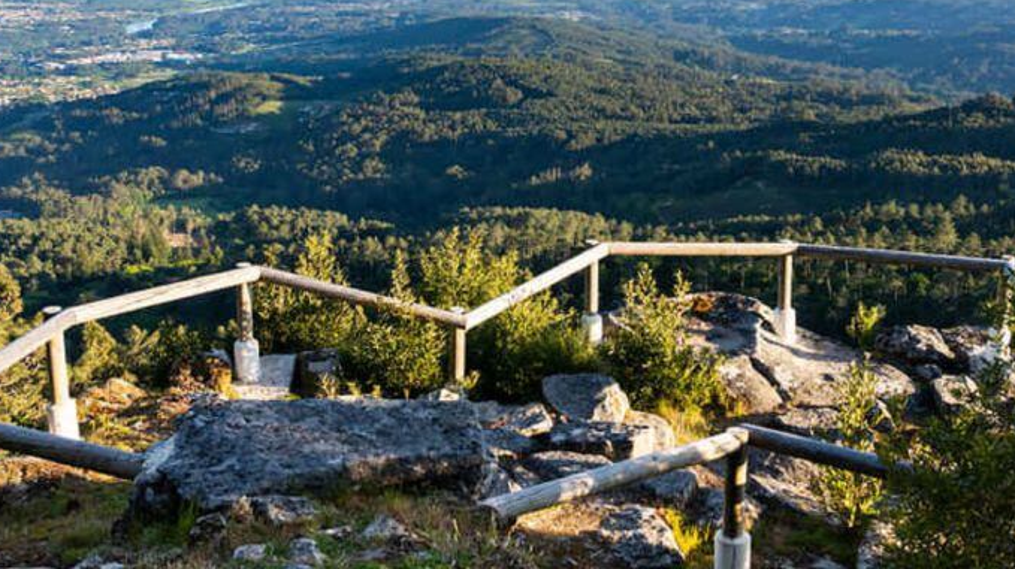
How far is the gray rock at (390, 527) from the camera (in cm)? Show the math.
Edges: (360, 535), (414, 535)
Real size ≈ 24.1 cm
Apparent size = 414 - 360 = 54 px
Focal length ≈ 900 px
Depth = focal length × real size / apparent size = 900 × 24.1 / 54 = 401.7 cm
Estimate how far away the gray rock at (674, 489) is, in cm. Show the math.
Edges: (643, 490), (698, 474)
Real size ≈ 34.0 cm
Apparent size = √((698 - 643)² + (490 - 474)²) = 57 px
Depth = focal length × real size / apparent size = 900 × 34.0 / 57 = 536.8 cm
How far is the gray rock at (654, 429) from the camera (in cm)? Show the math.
Edges: (634, 410), (651, 452)
Real size ≈ 32.3 cm
Apparent size = √((651 - 634)² + (452 - 410)²) = 45 px
Depth = focal length × real size / apparent size = 900 × 32.3 / 45 = 646.0 cm
